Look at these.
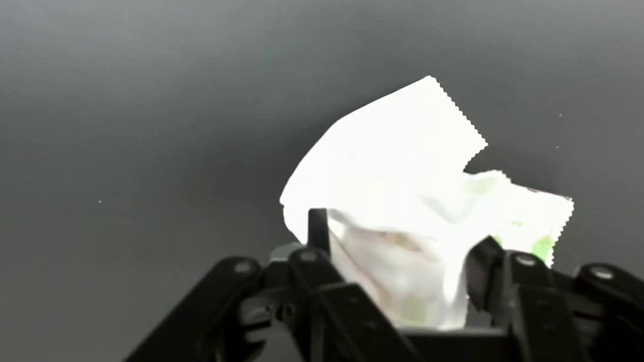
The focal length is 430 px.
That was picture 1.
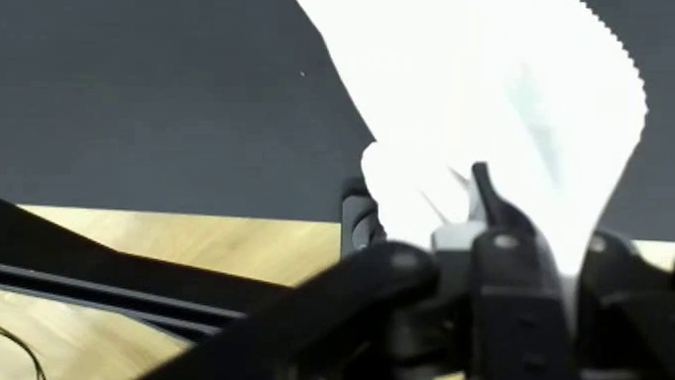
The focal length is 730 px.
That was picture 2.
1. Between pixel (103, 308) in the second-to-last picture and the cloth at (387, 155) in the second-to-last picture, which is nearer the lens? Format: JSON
{"estimate": "cloth at (387, 155) in the second-to-last picture"}
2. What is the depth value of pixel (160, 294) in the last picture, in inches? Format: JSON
{"estimate_in": 15}
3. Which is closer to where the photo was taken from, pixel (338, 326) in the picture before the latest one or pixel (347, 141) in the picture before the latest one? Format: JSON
{"estimate": "pixel (338, 326) in the picture before the latest one"}
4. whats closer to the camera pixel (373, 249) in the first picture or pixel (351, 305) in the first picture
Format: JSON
{"estimate": "pixel (351, 305) in the first picture"}
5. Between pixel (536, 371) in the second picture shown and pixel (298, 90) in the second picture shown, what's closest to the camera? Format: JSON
{"estimate": "pixel (536, 371) in the second picture shown"}
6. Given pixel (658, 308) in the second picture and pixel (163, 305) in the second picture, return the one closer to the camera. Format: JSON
{"estimate": "pixel (658, 308) in the second picture"}
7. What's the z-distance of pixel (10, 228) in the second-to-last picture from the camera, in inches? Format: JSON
{"estimate_in": 10}
